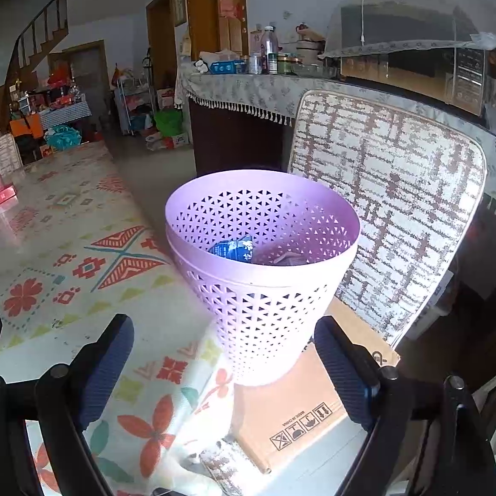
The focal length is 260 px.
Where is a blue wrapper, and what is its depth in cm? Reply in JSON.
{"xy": [239, 250], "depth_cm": 39.7}
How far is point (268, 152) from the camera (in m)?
1.725
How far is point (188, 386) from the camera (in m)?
0.151
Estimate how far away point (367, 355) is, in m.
0.077
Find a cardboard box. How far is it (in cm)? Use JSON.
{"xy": [281, 418], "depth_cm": 31.0}
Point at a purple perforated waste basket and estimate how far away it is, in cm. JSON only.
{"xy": [267, 310], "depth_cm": 22.1}
